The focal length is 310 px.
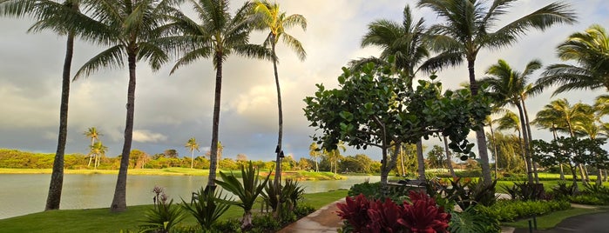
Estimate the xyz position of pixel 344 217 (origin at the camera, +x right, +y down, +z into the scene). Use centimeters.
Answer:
(51, 129, 387)

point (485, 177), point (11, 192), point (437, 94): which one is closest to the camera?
point (437, 94)

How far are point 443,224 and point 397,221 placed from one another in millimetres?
483

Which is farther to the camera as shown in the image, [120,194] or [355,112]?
[120,194]

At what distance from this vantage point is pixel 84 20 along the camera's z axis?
358 inches

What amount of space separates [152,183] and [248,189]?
29019 millimetres

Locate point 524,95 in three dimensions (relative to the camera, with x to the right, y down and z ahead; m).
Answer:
(13.42, -1.30, 18.58)

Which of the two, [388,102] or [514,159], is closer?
[388,102]

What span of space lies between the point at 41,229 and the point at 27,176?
45.2 meters

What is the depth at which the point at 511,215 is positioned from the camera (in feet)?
25.6

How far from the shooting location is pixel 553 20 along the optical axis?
10953 millimetres

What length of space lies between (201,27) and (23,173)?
53.0 metres

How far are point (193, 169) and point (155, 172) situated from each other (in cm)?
1115

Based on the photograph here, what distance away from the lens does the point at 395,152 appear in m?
6.36

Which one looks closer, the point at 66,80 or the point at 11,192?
the point at 66,80

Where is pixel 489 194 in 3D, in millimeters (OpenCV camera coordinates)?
(4889, 2064, 8078)

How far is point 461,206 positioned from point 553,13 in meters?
8.75

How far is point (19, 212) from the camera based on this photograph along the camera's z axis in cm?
1181

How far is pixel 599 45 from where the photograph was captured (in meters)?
13.9

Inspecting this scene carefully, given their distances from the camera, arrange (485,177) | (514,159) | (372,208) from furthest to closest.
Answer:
(514,159) → (485,177) → (372,208)

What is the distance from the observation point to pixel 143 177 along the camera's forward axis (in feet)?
131

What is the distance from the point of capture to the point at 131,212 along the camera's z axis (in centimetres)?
903

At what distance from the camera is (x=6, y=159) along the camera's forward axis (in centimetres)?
4938
